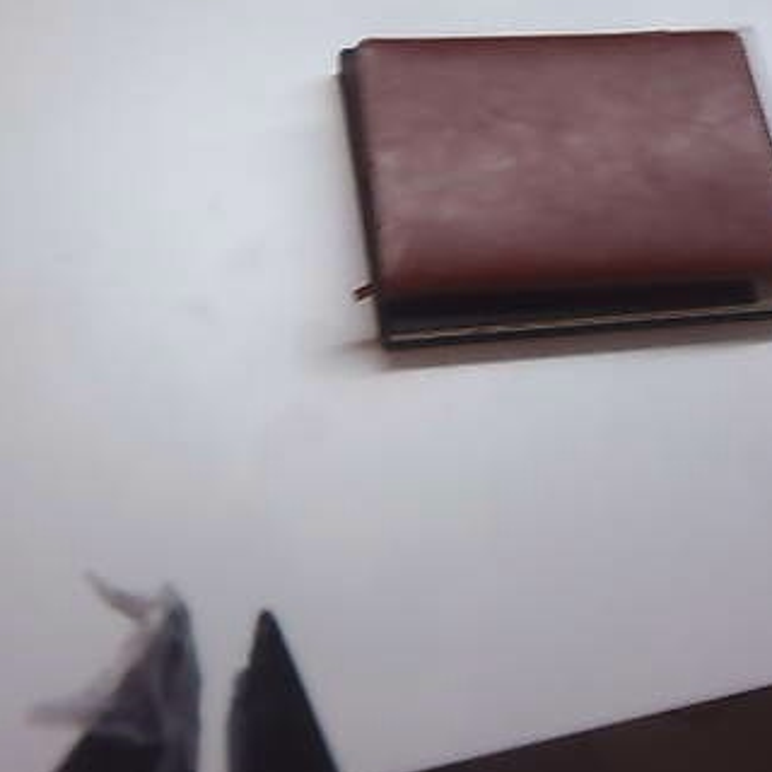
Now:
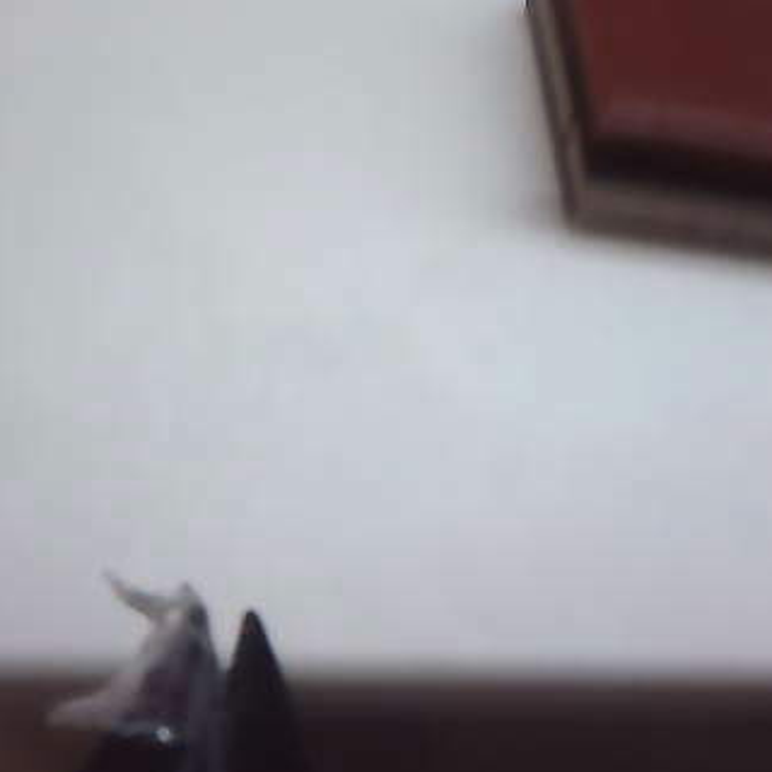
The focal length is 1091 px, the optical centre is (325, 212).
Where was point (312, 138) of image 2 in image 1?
[164, 314]
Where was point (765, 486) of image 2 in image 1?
[536, 575]
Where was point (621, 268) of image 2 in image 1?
[428, 385]
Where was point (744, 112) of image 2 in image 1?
[514, 234]
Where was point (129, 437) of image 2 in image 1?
[63, 667]
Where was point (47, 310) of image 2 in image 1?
out of view
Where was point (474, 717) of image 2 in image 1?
out of view
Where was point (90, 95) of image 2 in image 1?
out of view
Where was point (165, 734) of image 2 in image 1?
on the gripper
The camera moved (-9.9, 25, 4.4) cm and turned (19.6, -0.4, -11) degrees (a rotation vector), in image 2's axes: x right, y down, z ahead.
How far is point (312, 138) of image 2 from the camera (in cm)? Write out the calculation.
Same point in image 1: (164, 314)
Lens distortion: small
With the camera's turn undone = (164, 314) rotated by (-19.6, 0.4, 11) degrees = (101, 680)
Shift in y = 680 - 138 = 542 px
Pixels from centre = 680 - 212 = 468 px
Depth = (focal length * move down - pixels from centre * move ahead) / shift = (1091 * 25 - 468 * 4.4) / 542 = (27275 - 2059.2) / 542 = 25215.8 / 542 = 46.5 cm
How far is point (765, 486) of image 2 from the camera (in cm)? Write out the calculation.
Same point in image 1: (536, 575)
Lens distortion: small
With the camera's turn undone = (536, 575) rotated by (-19.6, 0.4, 11) degrees = (460, 1109)
Shift in y = 1109 - 486 = 623 px
Pixels from centre = 1109 - 212 = 897 px
Depth = (focal length * move down - pixels from centre * move ahead) / shift = (1091 * 25 - 897 * 4.4) / 623 = (27275 - 3946.8) / 623 = 23328.2 / 623 = 37.4 cm
